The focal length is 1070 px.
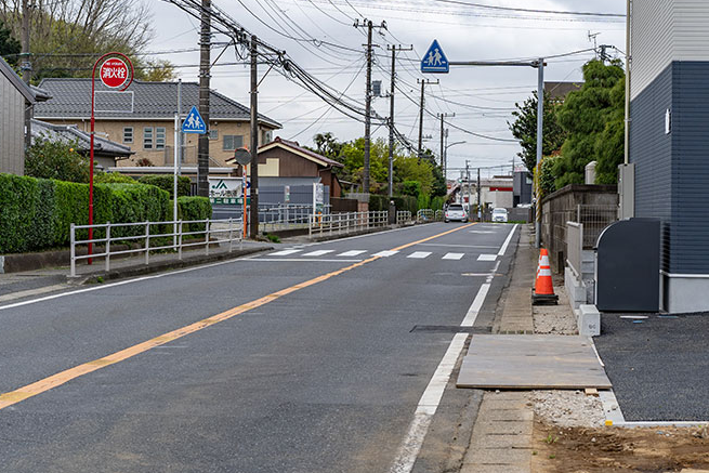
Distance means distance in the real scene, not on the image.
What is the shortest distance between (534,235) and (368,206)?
2405cm

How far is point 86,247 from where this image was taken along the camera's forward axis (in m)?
24.5

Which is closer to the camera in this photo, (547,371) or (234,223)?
(547,371)

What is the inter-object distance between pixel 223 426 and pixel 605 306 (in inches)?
329

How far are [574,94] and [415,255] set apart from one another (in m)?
7.15

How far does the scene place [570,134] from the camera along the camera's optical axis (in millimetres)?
36294

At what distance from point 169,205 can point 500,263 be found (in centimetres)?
927

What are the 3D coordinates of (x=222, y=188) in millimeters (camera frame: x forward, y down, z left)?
(37091, -1654, 4584)

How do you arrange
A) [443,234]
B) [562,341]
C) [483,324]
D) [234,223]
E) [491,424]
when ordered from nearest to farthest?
[491,424] < [562,341] < [483,324] < [234,223] < [443,234]

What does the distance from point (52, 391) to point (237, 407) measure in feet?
5.50

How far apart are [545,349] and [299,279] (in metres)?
10.5

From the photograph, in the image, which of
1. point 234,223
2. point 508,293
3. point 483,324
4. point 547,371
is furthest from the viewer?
point 234,223

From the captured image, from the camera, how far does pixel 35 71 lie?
6818 cm

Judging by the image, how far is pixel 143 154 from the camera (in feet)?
230

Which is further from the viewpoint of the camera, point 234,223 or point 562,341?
point 234,223

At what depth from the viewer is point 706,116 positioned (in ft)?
47.6

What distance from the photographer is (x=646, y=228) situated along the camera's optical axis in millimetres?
14579

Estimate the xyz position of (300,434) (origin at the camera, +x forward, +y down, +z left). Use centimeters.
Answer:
(734, 136, 37)

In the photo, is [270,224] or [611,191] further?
[270,224]

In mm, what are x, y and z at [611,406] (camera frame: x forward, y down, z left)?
(8167, 1305, -1970)

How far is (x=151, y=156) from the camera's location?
2750 inches

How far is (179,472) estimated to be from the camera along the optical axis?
632 centimetres

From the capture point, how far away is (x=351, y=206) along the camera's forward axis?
75.4 meters
